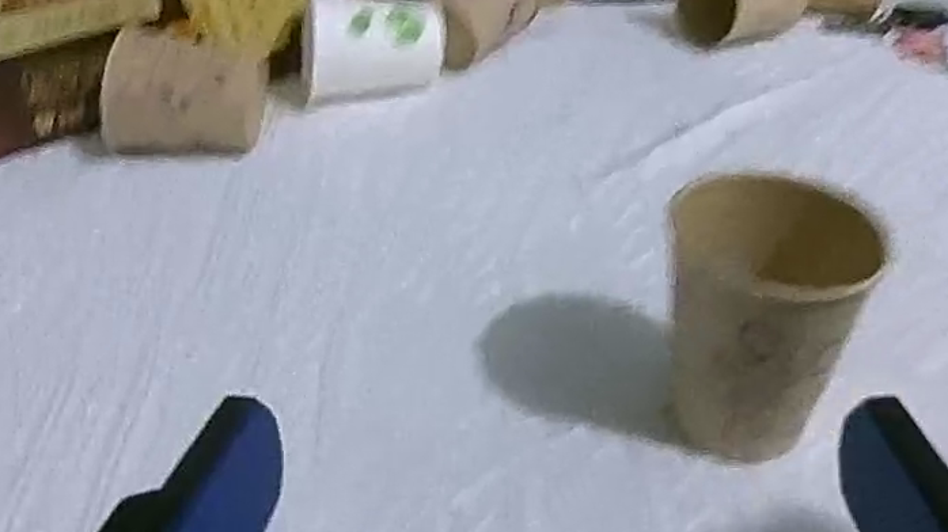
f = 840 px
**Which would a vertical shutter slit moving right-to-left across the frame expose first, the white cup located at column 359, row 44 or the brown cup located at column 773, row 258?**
the brown cup

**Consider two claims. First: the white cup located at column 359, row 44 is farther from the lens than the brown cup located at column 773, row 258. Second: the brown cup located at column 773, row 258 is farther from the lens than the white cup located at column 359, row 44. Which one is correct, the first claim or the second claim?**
the first claim

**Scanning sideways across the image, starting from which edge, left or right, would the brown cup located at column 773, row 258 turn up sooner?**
right

